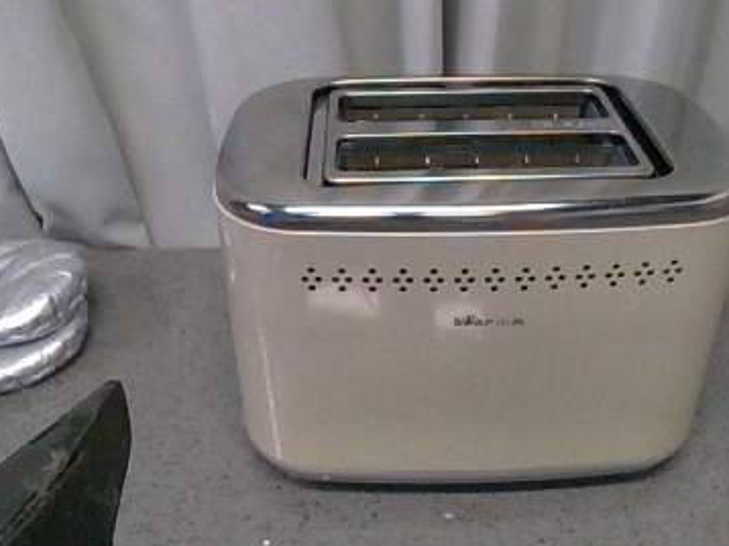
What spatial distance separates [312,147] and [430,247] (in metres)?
0.084

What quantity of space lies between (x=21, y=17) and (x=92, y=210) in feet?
0.505

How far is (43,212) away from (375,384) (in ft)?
1.151

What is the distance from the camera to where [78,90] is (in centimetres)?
57.1

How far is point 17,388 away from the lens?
1.685 feet

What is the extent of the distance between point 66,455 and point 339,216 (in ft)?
0.849

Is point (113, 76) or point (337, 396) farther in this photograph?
point (113, 76)

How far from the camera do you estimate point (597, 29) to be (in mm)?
582

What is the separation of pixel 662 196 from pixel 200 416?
0.296m

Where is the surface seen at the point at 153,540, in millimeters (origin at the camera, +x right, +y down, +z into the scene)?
(-107, 135, 422)

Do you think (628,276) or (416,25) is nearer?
(628,276)

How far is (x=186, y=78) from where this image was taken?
589 mm

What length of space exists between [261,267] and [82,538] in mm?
275

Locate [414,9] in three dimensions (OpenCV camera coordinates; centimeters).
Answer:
(3.4, -17.9, 54.0)

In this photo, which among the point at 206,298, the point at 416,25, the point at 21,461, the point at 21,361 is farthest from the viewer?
the point at 206,298

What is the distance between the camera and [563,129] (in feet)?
1.303

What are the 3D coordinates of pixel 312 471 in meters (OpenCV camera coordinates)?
(-0.027, 0.103, 0.433)

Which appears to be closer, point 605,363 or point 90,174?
point 605,363

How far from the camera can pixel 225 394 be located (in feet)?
1.673

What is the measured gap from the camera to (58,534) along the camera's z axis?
83 millimetres

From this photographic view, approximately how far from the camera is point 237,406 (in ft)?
1.644

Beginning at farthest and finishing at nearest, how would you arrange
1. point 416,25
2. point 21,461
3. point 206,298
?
point 206,298, point 416,25, point 21,461

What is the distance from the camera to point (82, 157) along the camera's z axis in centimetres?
59.3
